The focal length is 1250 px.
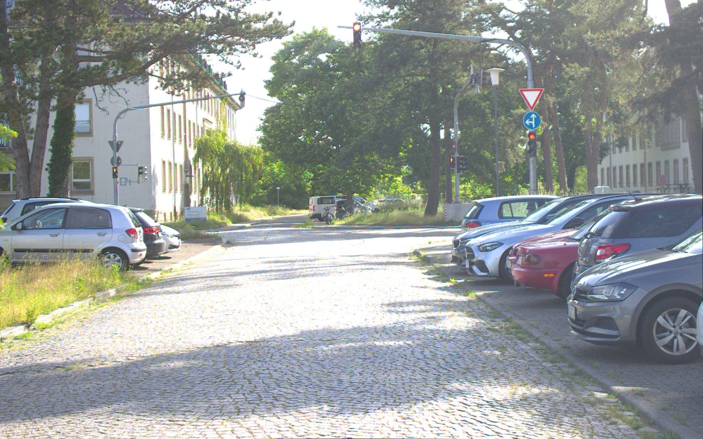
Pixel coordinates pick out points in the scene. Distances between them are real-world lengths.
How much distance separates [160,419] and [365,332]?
580 cm

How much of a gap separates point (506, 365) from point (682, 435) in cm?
331

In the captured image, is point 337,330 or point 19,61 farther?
point 19,61

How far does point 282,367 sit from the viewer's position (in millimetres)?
11228

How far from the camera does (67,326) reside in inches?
644

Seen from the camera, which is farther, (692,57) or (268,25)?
(268,25)

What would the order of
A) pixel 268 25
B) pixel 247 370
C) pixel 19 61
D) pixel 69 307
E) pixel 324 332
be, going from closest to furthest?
pixel 247 370 → pixel 324 332 → pixel 69 307 → pixel 19 61 → pixel 268 25

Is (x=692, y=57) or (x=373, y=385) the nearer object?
(x=373, y=385)

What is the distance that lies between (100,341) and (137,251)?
39.0 feet

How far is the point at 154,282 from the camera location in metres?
24.0

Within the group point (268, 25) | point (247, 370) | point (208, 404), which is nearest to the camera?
point (208, 404)

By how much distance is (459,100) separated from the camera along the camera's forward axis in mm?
67072

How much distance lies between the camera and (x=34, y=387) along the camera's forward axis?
10.5 meters

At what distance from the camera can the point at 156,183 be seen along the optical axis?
74.8m

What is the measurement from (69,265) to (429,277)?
6.93 meters

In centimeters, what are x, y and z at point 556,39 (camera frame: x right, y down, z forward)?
(980, -826, 5927)

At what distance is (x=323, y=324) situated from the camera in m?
15.1

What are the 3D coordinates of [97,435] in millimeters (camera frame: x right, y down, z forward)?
(-1644, 1429, 8195)

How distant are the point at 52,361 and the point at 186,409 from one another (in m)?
3.84

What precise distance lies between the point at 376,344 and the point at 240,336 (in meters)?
1.64

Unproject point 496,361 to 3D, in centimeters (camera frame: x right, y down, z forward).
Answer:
(139, 137, 1182)

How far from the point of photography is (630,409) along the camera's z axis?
937cm

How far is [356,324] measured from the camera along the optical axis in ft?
49.4
